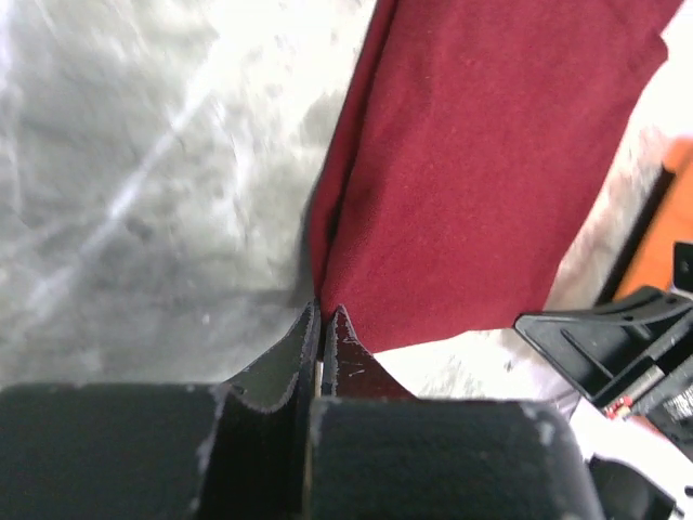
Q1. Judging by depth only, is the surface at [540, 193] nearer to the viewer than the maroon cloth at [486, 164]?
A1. no

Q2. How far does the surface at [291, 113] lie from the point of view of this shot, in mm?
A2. 131

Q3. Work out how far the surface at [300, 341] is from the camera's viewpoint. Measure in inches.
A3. 4.1

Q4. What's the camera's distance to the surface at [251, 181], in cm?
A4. 13.1

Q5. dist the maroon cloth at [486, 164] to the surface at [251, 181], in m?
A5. 0.132

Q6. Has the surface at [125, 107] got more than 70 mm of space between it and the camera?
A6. yes

